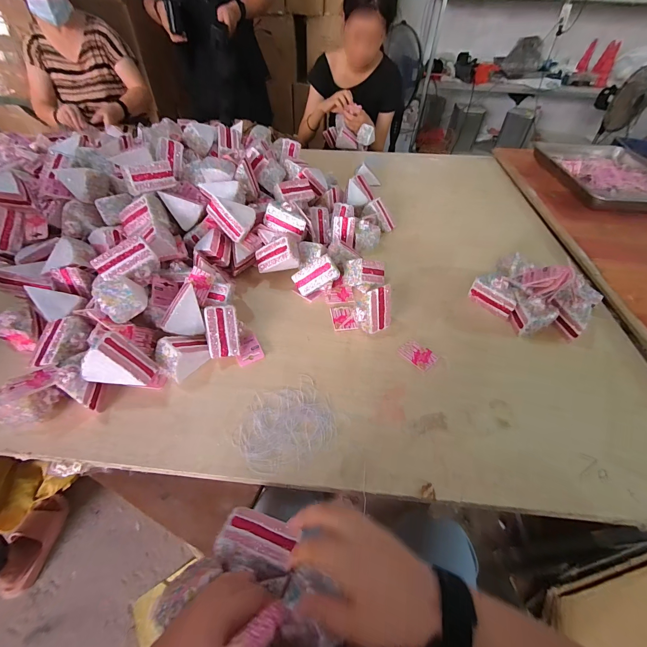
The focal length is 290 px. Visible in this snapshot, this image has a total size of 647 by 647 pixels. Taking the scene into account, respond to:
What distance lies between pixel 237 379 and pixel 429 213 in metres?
0.733

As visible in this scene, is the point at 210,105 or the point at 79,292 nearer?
the point at 79,292

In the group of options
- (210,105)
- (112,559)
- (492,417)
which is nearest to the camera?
(492,417)

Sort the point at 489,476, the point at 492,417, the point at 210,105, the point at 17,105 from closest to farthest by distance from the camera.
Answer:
the point at 489,476 → the point at 492,417 → the point at 210,105 → the point at 17,105

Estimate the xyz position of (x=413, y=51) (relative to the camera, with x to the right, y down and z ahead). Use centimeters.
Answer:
(49.5, -149.2, 161.2)

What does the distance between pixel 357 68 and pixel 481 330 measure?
1.203 m

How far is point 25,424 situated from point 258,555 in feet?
1.253

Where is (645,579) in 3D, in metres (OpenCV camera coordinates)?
(0.811, 0.645, 0.740)

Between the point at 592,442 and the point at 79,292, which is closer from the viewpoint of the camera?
the point at 592,442

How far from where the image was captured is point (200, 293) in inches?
20.58

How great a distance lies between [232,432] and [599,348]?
25.72 inches

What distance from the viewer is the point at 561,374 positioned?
0.467m

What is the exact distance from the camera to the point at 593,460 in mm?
402

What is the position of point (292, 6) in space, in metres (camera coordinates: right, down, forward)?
(-0.176, -1.804, 1.671)

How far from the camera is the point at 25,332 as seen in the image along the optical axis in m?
0.470

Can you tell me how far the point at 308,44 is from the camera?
1.774m

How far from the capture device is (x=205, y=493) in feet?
1.965

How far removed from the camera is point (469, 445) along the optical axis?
420 mm

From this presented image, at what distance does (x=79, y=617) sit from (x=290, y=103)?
2597 mm

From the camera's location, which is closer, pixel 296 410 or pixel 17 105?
pixel 296 410

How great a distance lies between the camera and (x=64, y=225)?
57.1cm

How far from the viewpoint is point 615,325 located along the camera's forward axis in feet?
1.843

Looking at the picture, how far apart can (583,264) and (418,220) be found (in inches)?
15.47
